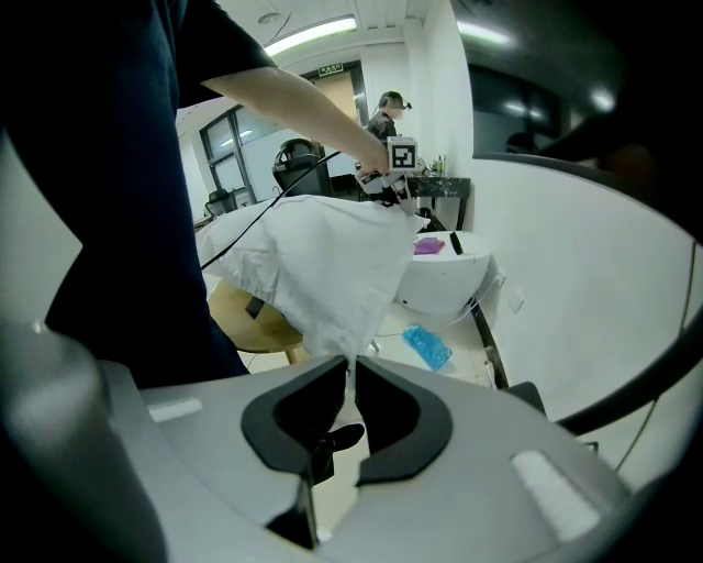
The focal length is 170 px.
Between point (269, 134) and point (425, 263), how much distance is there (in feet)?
11.07

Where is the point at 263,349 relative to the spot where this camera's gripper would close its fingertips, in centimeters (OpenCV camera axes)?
(-17.5, 9.7, 19.2)

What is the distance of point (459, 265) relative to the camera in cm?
81.1

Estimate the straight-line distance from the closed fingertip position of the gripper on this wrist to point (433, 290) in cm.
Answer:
99.9

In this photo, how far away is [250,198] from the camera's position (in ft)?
9.83

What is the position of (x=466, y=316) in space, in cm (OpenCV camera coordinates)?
(83.1, 29.5, 105.4)

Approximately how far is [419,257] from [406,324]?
49.1 cm

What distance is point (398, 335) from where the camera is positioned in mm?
1054

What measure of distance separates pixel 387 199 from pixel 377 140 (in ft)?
0.49

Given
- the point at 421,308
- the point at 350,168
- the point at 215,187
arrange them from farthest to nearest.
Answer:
1. the point at 215,187
2. the point at 350,168
3. the point at 421,308

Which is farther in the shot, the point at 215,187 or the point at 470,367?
the point at 215,187

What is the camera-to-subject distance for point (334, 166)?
251.0cm

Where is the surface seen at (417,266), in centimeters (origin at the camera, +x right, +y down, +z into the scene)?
(37.8, -5.2, 91.9)

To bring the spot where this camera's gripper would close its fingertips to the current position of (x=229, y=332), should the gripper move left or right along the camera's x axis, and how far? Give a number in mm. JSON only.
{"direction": "left", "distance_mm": 290}

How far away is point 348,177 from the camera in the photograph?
8.593 feet

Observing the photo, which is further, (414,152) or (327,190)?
(327,190)

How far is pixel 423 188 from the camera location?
3.550 ft

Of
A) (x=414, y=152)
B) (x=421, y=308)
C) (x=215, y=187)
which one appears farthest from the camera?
(x=215, y=187)

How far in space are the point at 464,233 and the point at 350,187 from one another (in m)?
2.31

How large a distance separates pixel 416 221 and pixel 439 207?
5.305 feet

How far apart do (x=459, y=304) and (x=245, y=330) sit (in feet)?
3.83

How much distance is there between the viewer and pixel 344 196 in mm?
2857

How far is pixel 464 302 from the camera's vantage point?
3.197 ft

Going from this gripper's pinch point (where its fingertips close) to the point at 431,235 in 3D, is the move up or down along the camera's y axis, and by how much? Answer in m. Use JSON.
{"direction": "up", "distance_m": 0.330}

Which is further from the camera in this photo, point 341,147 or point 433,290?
point 433,290

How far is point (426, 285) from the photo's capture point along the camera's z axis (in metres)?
0.96

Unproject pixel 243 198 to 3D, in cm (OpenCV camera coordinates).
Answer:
(-237.3, -168.0, 303.2)
